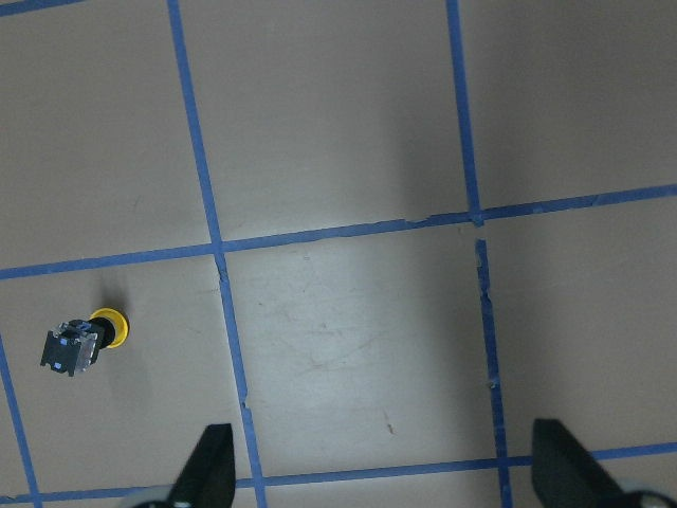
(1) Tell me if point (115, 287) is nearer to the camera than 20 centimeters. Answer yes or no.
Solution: No
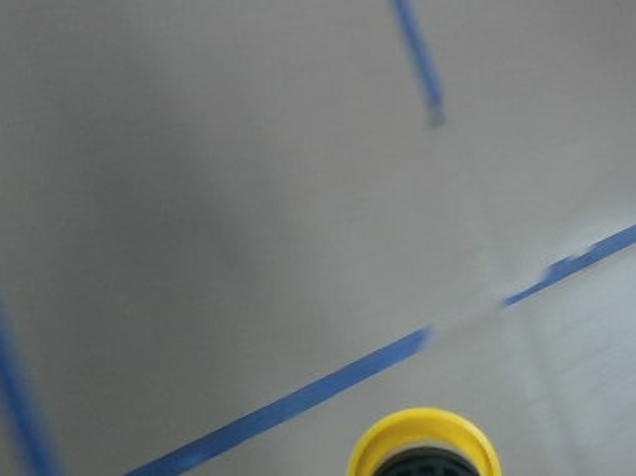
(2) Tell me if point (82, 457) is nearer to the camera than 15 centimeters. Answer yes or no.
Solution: No
